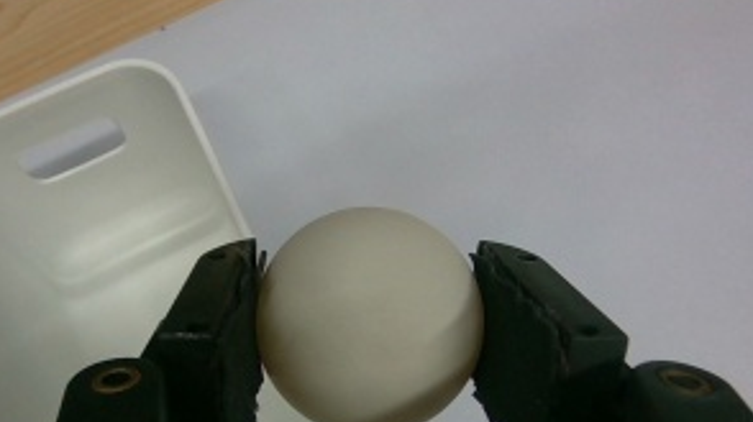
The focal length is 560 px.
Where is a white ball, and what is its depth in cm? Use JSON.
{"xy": [331, 326], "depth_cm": 8.9}
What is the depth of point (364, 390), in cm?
8.8
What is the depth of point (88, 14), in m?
0.345
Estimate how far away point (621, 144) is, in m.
0.275
